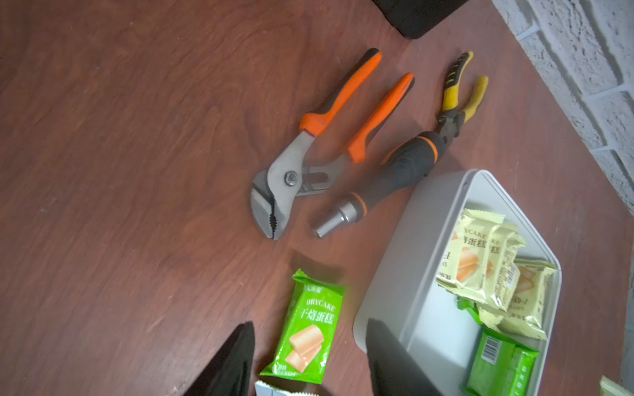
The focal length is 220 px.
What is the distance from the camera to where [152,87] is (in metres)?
0.148

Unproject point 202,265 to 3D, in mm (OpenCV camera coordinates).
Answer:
(-77, 42, 156)

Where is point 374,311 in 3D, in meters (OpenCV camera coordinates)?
(0.053, 0.088, 0.190)

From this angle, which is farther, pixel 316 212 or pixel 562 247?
pixel 562 247

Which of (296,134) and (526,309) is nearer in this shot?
(296,134)

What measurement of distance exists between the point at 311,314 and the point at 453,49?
338 millimetres

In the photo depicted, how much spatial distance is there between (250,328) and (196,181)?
10.6 centimetres

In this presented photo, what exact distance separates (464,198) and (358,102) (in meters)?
0.124

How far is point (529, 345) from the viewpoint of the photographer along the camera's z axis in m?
0.238

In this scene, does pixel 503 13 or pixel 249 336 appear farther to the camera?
pixel 503 13

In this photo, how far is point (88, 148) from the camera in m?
0.133

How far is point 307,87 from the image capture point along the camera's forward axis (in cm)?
19.4

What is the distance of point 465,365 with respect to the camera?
25.8cm

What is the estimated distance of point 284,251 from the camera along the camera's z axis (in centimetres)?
18.0

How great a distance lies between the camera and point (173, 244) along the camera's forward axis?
149 millimetres

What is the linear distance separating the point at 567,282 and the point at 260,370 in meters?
0.522

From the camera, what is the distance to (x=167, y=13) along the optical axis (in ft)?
0.503

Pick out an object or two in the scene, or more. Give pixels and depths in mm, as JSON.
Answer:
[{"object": "green packet", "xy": [310, 308], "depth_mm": 170}]
